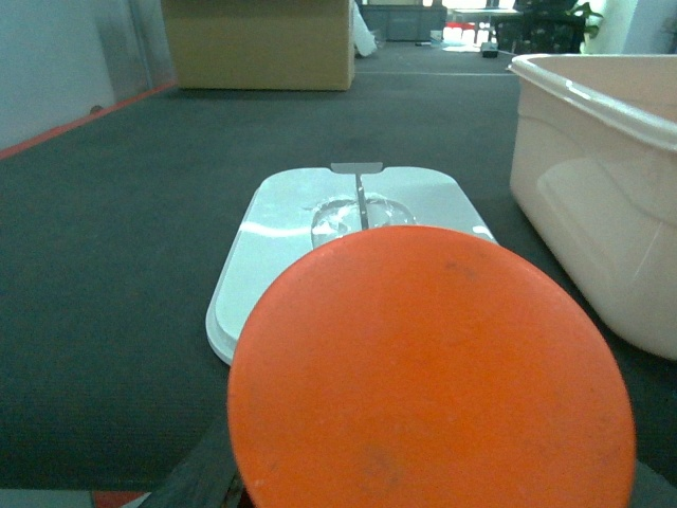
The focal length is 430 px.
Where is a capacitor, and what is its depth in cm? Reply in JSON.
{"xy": [434, 372], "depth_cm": 6.6}
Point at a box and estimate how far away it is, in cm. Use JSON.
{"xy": [602, 179], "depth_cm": 27.0}
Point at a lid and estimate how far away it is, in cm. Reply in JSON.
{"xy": [286, 228], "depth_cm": 40.0}
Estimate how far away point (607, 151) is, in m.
0.258
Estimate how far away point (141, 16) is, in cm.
116.5
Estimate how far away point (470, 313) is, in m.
0.069
